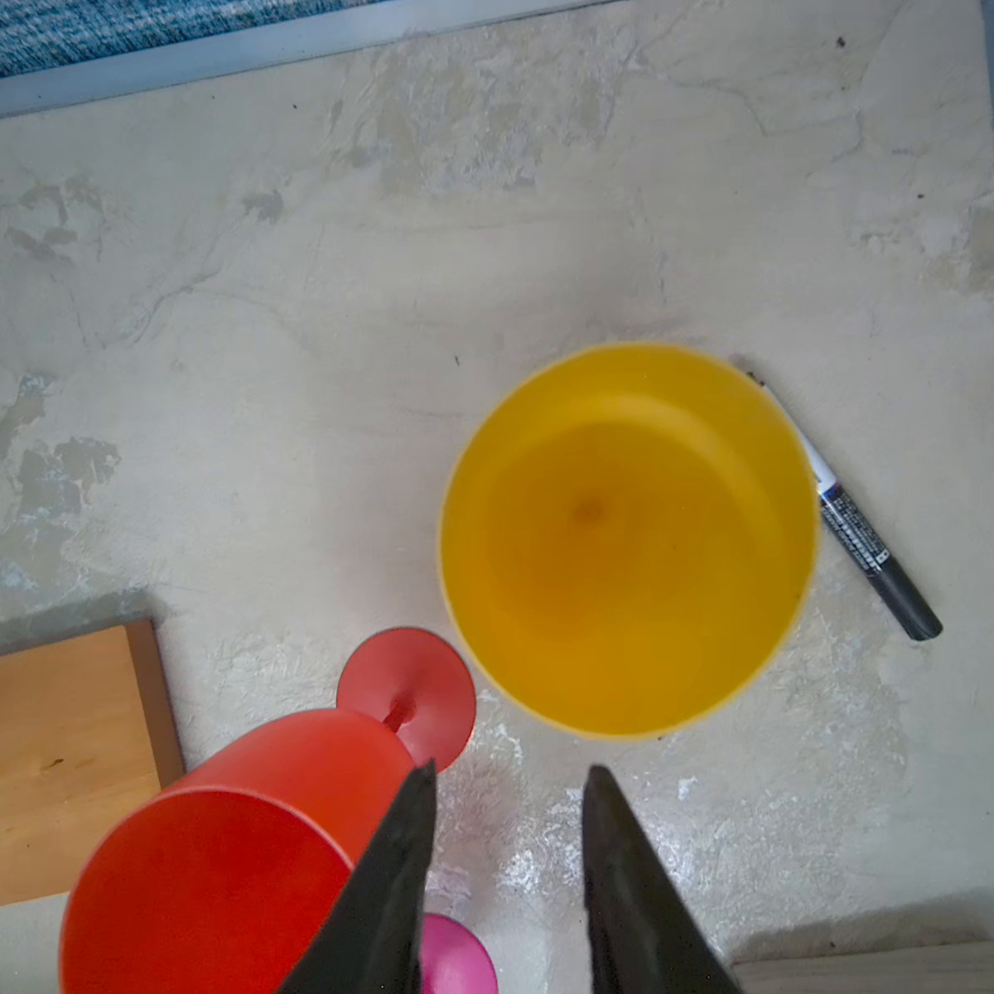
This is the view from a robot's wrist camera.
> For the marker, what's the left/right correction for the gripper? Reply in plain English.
Looks like 160 millimeters right.
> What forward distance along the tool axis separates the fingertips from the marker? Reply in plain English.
Around 169 millimeters to go.
